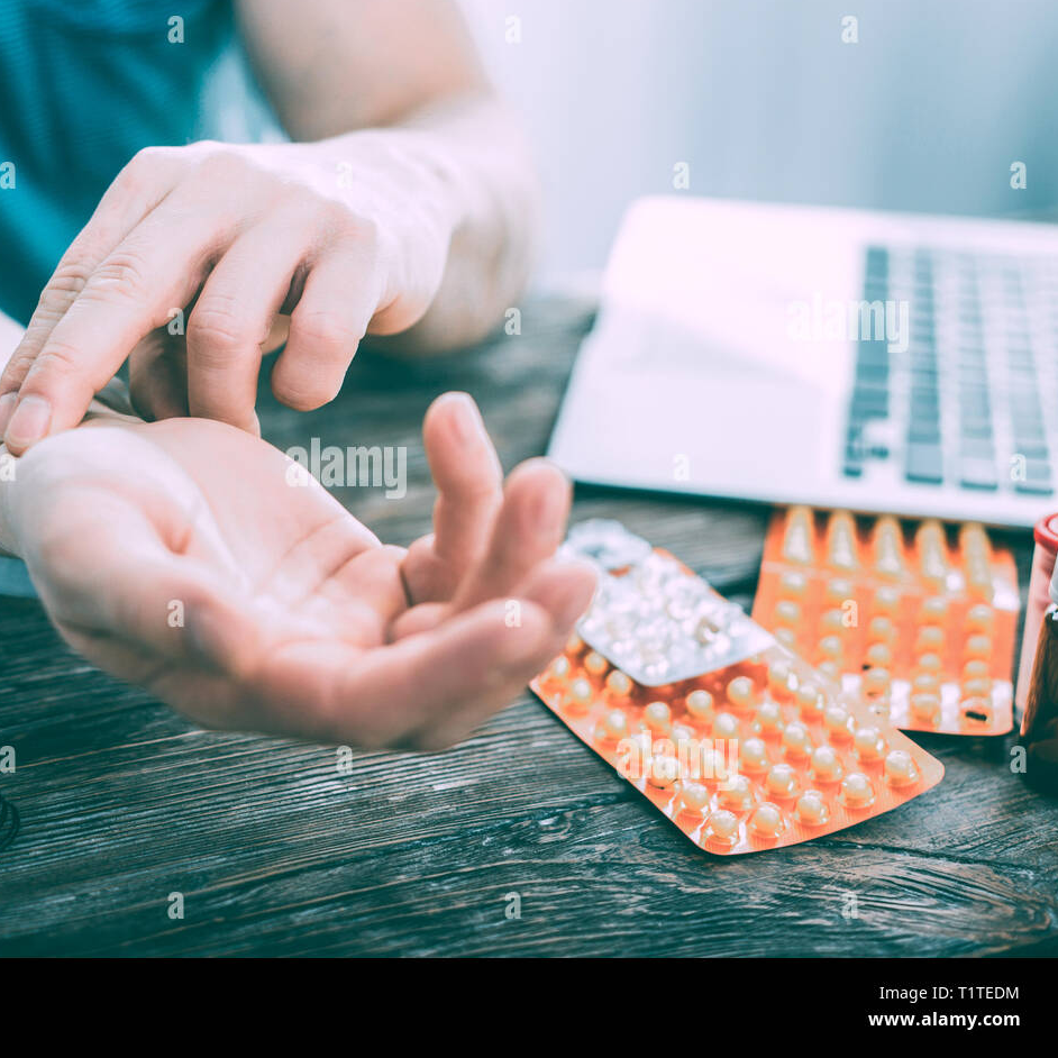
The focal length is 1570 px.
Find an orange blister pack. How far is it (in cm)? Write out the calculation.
Location: (719, 712)
Opposite edges: (569, 546), (876, 814)
Size in pixels = √((876 - 569)² + (814 - 546)²) = 408 px
Physical size ≈ 10.6 cm
Distance from the camera = focal length · physical size / size in pixels = 1570 · 10.6 / 408 = 40.8 cm
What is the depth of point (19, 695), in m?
0.422
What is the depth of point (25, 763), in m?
0.400
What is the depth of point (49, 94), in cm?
65.3
